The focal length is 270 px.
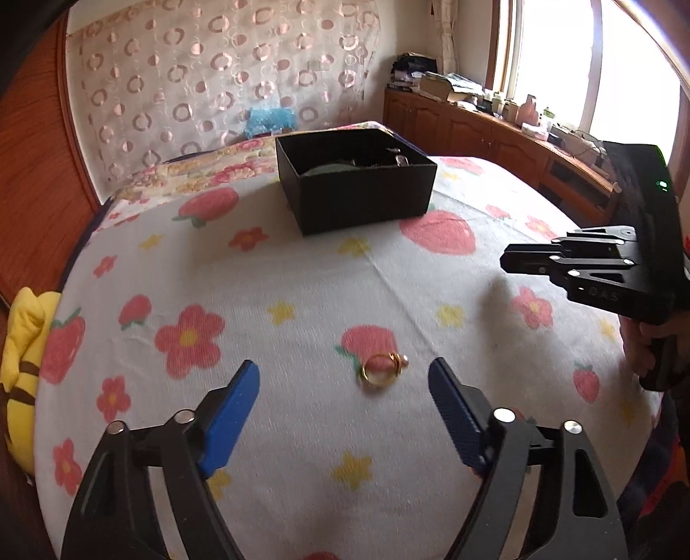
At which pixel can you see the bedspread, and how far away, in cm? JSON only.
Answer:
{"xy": [302, 279], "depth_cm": 18.9}

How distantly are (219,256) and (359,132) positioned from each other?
21.7cm

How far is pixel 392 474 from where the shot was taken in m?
0.107

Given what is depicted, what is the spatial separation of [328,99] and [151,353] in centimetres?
216.5

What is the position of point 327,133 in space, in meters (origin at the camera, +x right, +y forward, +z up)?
(-0.020, 0.267, 0.185)

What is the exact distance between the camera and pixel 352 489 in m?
0.102

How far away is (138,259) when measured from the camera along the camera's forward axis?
203 millimetres

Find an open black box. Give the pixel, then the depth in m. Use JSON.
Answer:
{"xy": [356, 178], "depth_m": 0.194}

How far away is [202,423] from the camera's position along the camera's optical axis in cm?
6.3

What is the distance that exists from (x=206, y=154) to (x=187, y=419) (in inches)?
56.14

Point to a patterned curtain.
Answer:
(216,64)

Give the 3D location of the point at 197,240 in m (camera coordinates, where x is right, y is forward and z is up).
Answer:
(-0.138, 0.220, 0.050)

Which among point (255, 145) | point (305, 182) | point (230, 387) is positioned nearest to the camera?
point (230, 387)

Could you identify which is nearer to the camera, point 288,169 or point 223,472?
point 223,472

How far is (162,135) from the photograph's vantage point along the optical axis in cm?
133.1

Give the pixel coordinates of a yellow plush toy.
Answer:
[22, 371]

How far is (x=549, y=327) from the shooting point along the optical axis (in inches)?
6.47

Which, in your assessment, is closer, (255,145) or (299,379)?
(299,379)

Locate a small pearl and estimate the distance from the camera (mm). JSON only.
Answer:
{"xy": [380, 370], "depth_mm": 144}

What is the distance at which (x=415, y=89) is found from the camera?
1.505 metres

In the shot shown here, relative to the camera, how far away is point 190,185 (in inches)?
35.47

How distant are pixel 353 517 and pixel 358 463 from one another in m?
0.029

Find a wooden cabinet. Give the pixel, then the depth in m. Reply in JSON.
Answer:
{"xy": [496, 129], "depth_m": 1.066}
